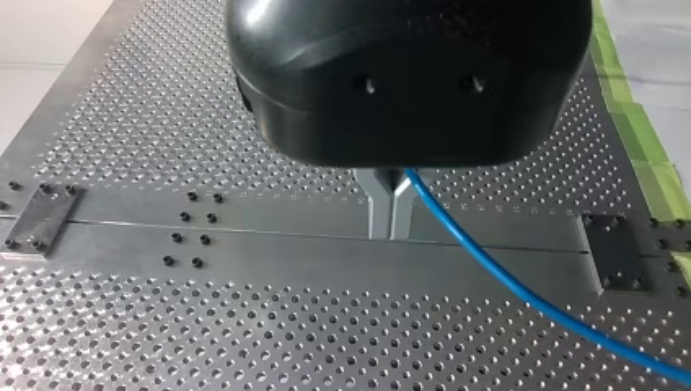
**Question:** The spot at pixel x=362, y=367 — depth?
**Answer:** 0.451 m

**Question:** Q: distance between the spot at pixel x=46, y=302 and the spot at pixel x=300, y=251?
**Answer:** 0.253 m

**Question:** Quick one: depth of the spot at pixel x=587, y=219?
**Answer:** 0.556 m

**Question:** Camera distance of the spot at pixel x=447, y=201?
**Answer:** 0.579 m

**Question:** Hey, which is nearer the camera, the spot at pixel x=20, y=131 or the spot at pixel x=300, y=251?
**Answer:** the spot at pixel x=300, y=251

